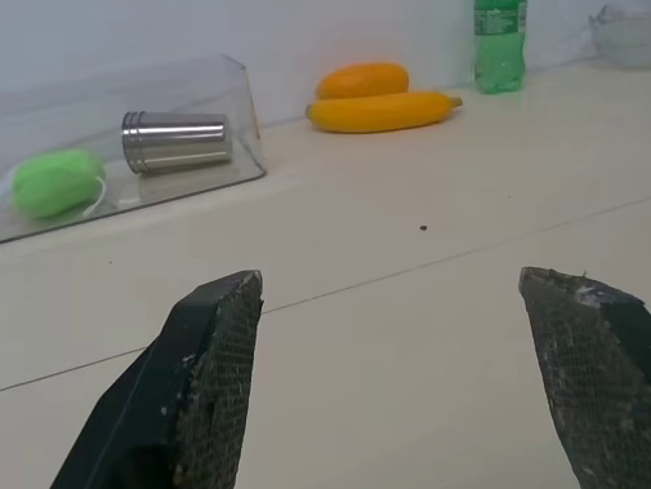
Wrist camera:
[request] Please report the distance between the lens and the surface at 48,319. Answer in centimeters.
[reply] 29.2 centimeters
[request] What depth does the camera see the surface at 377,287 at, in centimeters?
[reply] 27.1 centimeters
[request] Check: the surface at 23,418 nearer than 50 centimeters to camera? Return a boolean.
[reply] True
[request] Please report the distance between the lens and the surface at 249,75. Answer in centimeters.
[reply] 59.6 centimeters
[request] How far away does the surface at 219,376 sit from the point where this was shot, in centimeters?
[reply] 7.5 centimeters
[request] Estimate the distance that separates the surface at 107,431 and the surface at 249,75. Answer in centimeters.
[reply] 58.0 centimeters
